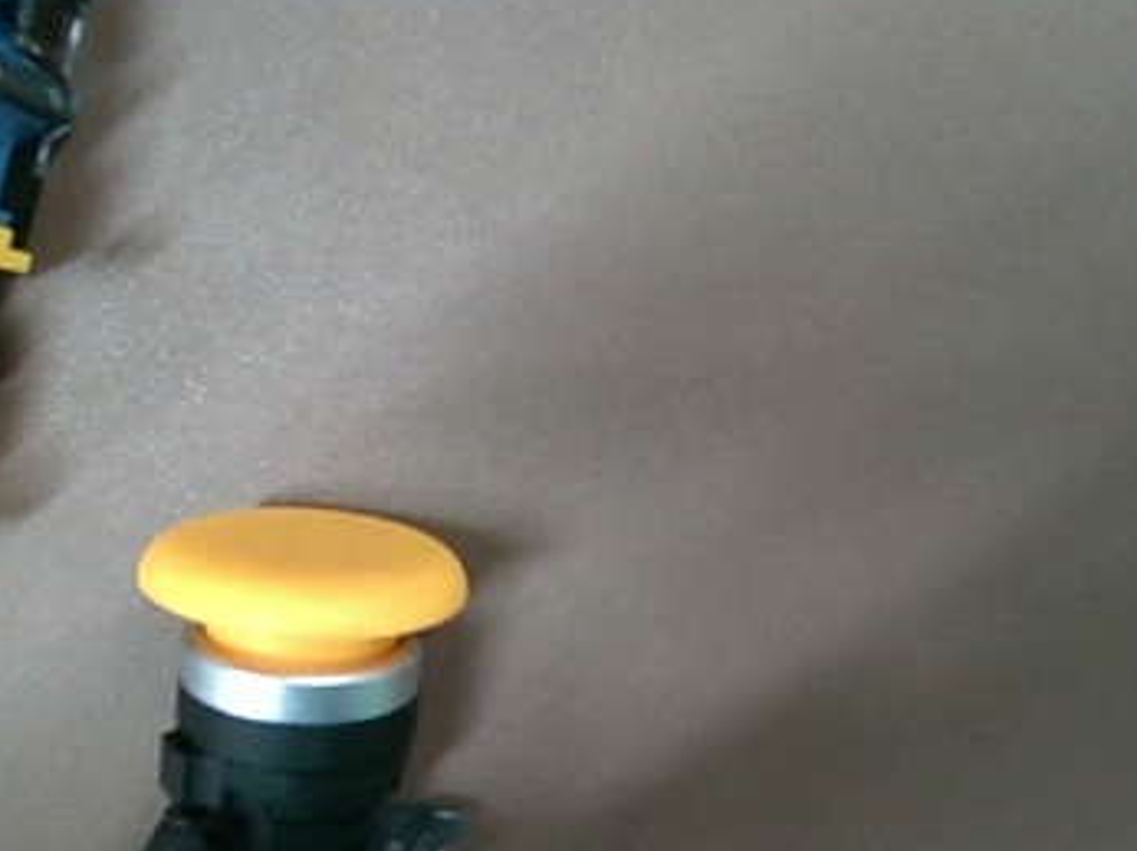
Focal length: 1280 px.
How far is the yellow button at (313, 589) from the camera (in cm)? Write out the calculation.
Actual size ≈ 3.7 cm
Edges: (142, 589), (464, 589)
Size in the image = 464 - 142 = 322 px
Depth = focal length · actual size / size in the image = 1280 · 3.7 / 322 = 14.7 cm
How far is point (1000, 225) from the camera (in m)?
0.158
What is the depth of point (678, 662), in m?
0.171
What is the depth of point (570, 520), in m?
0.169
